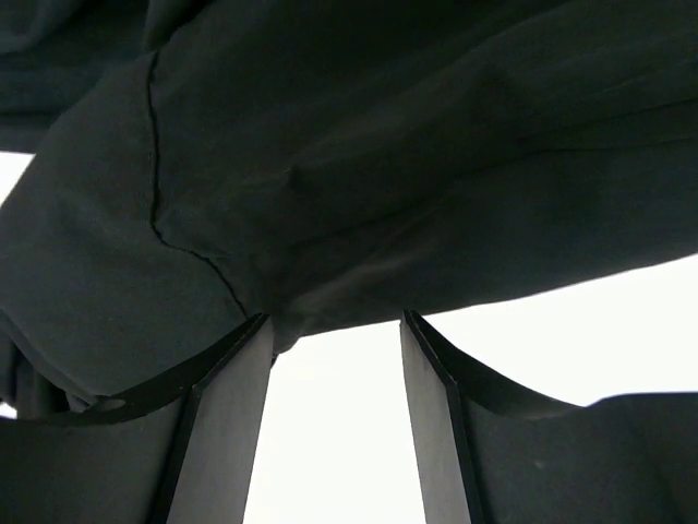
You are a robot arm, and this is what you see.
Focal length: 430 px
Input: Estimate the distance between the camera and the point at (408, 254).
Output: 14.0 centimetres
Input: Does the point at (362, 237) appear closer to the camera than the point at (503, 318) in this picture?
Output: yes
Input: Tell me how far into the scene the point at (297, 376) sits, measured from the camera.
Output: 24.7 centimetres
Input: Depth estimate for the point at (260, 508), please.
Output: 30.4 centimetres
